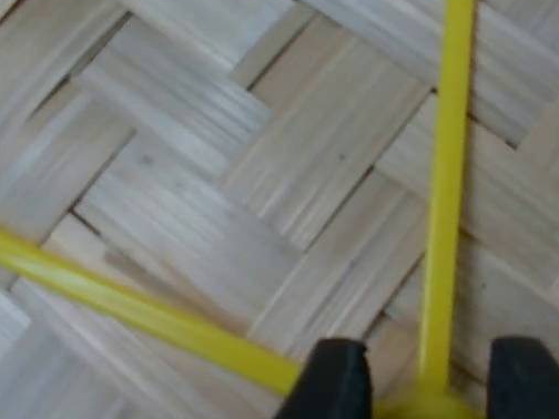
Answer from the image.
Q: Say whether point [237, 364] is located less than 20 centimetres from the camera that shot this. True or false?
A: True.
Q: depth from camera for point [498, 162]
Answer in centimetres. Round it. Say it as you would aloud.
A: Eleven centimetres.
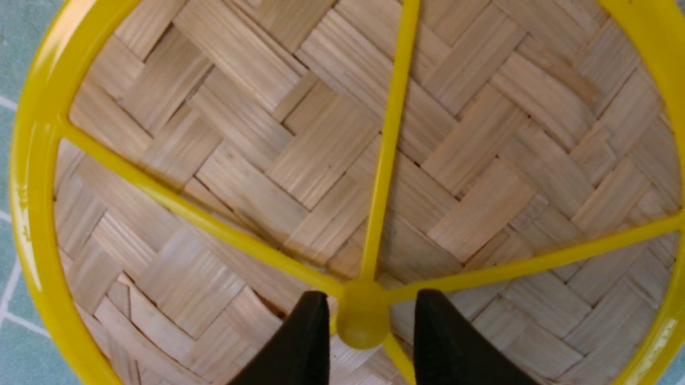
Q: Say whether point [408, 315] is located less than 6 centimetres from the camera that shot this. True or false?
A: False.
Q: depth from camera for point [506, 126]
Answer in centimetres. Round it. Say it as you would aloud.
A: Twelve centimetres.
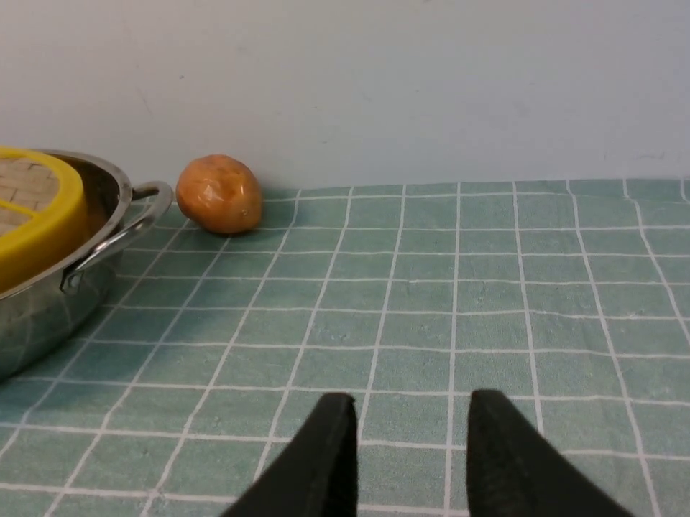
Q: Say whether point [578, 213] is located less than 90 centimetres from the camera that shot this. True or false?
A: True.
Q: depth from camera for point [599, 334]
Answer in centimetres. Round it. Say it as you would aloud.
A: Thirty-four centimetres.
